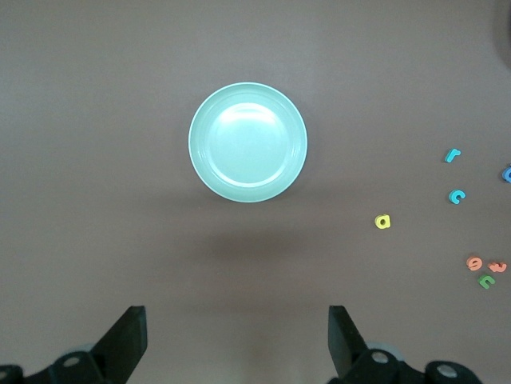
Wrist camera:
jaw tips to the green plate at pixel (247, 139) forward along the tool axis:
37.7 cm.
